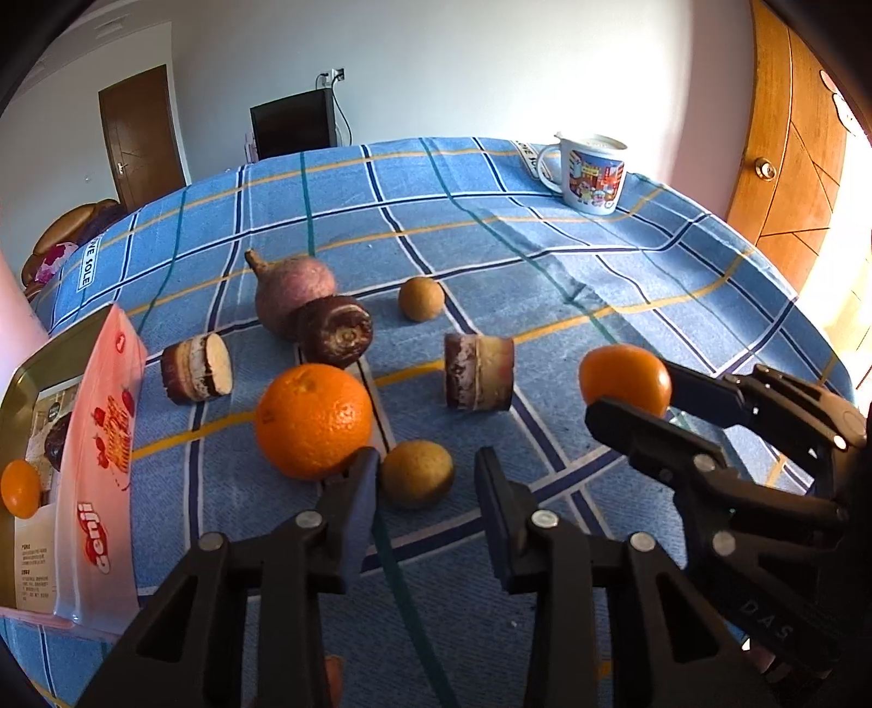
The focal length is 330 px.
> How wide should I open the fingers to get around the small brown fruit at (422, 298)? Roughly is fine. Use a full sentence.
The small brown fruit at (422, 298) measures 1 inch across.
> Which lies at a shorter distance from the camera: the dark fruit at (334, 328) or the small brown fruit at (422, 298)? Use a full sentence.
Of the dark fruit at (334, 328) and the small brown fruit at (422, 298), nearest the camera position is the dark fruit.
